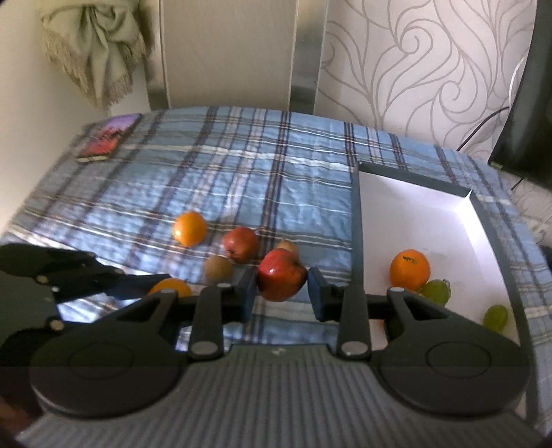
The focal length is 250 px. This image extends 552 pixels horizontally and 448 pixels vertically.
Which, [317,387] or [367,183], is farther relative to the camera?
[367,183]

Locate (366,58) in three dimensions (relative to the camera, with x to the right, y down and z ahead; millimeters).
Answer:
(183, -323, 448)

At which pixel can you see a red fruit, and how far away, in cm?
[281,276], 13.5 cm

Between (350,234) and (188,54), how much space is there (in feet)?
1.572

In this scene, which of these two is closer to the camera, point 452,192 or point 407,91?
point 452,192

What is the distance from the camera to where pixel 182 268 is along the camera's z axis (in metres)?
0.216

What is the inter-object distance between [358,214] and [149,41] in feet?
1.776

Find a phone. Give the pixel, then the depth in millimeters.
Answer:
(109, 138), 374 millimeters

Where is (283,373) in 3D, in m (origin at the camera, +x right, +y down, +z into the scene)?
(0.001, 0.035, 0.048)

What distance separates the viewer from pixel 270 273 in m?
0.136

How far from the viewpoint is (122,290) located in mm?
150

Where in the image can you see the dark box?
(355,221)

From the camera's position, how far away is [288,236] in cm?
25.2

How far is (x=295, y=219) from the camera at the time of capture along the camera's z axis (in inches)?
10.59

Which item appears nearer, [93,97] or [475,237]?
[475,237]

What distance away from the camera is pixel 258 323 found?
0.186 meters

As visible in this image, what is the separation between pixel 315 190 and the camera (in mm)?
307

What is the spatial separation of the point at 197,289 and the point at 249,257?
53 mm

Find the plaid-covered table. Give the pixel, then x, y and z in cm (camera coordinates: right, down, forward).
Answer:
(242, 165), at (-5.0, -6.1, 33.5)

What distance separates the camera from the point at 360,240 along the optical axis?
0.685 ft

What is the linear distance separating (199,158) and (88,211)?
0.172 m
